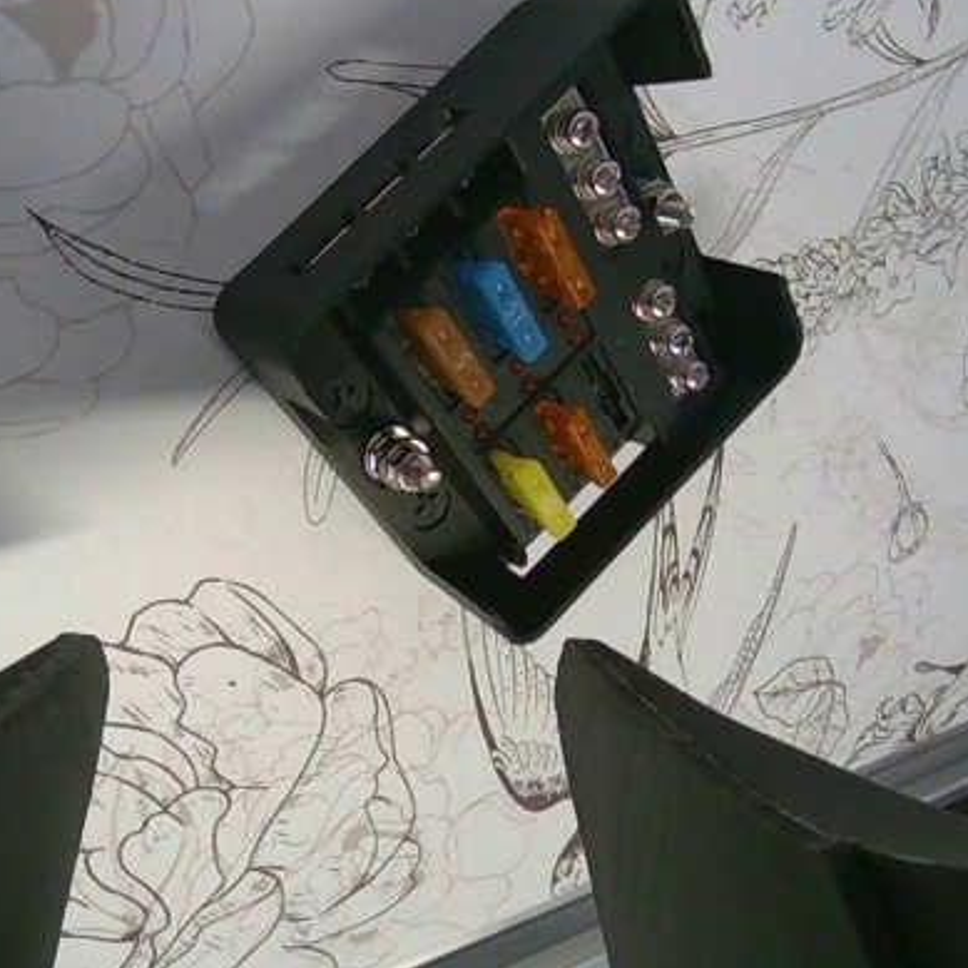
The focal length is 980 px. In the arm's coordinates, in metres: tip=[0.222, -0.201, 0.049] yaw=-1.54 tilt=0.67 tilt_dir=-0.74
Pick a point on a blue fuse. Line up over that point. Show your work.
Blue fuse: at (501, 312)
Where the gripper would land: (192, 549)
Gap right in the picture: about 0.043 m
Gap up in the picture: about 0.046 m
Picture right, in the arm's axes = (cos(yaw), sin(yaw)) = (cos(-1.54), sin(-1.54)) = (0.031, -1.000)
Picture up, in the arm's axes = (-sin(yaw), cos(yaw)) = (1.000, 0.031)
Move = gap right * picture right + gap up * picture up = 0.043 * (0.031, -1.000) + 0.046 * (1.000, 0.031) = (0.047, -0.042) m
New position = tip + move = (0.222, -0.201) + (0.047, -0.042) = (0.269, -0.243) m
Distance to move = sqrt(0.047^2 + (-0.042)^2) = 0.063 m
Lined up to begin with (within 0.02 m)? 0.063 >= 0.02, so no
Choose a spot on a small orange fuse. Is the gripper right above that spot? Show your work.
Small orange fuse: at (568, 424)
Where the gripper would land: (192, 549)
Gap right in the picture: about 0.062 m
Gap up in the picture: about 0.024 m
Picture right, in the arm's axes = (cos(yaw), sin(yaw)) = (cos(-1.54), sin(-1.54)) = (0.031, -1.000)
Picture up, in the arm's axes = (-sin(yaw), cos(yaw)) = (1.000, 0.031)
Move = gap right * picture right + gap up * picture up = 0.062 * (0.031, -1.000) + 0.024 * (1.000, 0.031) = (0.026, -0.061) m
New position = tip + move = (0.222, -0.201) + (0.026, -0.061) = (0.248, -0.262) m
Distance to move = sqrt(0.026^2 + (-0.061)^2) = 0.066 m
Lined up (within 0.02 m)? 0.066 >= 0.02, so no
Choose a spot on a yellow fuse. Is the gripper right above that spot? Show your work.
Yellow fuse: at (523, 479)
Where the gripper would land: (192, 549)
Gap right in the picture: about 0.051 m
Gap up in the picture: about 0.015 m
Picture right, in the arm's axes = (cos(yaw), sin(yaw)) = (cos(-1.54), sin(-1.54)) = (0.031, -1.000)
Picture up, in the arm's axes = (-sin(yaw), cos(yaw)) = (1.000, 0.031)
Move = gap right * picture right + gap up * picture up = 0.051 * (0.031, -1.000) + 0.015 * (1.000, 0.031) = (0.017, -0.051) m
New position = tip + move = (0.222, -0.201) + (0.017, -0.051) = (0.239, -0.252) m
Distance to move = sqrt(0.017^2 + (-0.051)^2) = 0.054 m
Lined up (within 0.02 m)? 0.054 >= 0.02, so no
